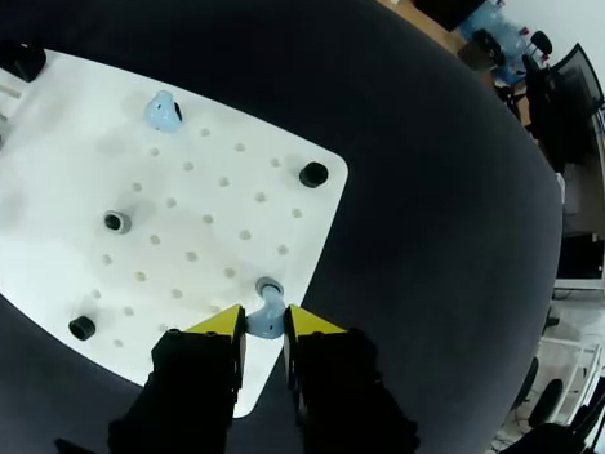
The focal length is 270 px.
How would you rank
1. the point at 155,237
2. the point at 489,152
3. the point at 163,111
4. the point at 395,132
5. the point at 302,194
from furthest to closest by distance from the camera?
the point at 489,152 > the point at 395,132 > the point at 302,194 > the point at 155,237 > the point at 163,111

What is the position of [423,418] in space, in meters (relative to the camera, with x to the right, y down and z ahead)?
(0.103, 0.158, 0.167)

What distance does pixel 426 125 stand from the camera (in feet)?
0.582

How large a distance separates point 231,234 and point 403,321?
12.0cm

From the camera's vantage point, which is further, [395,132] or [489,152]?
[489,152]

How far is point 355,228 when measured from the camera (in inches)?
6.08

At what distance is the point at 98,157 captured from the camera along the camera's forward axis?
4.37 inches

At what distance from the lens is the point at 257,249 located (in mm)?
135

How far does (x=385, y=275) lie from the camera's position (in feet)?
0.521

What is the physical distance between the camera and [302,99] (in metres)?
0.150

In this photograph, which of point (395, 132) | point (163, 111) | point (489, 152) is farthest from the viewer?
point (489, 152)

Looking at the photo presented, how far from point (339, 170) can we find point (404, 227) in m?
0.056

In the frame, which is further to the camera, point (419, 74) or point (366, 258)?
point (419, 74)

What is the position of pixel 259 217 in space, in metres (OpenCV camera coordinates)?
(-0.021, -0.005, 0.136)

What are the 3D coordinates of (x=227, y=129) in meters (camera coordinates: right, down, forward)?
(-0.039, -0.051, 0.133)

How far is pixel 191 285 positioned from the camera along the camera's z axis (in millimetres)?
124

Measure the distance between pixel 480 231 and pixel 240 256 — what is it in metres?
0.185

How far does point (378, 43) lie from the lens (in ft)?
0.567

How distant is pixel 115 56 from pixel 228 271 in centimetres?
15.4

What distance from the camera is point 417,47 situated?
186 millimetres

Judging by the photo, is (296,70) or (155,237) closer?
(155,237)

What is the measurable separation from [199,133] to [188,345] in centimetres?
10.4

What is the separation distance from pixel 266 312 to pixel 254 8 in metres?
0.194
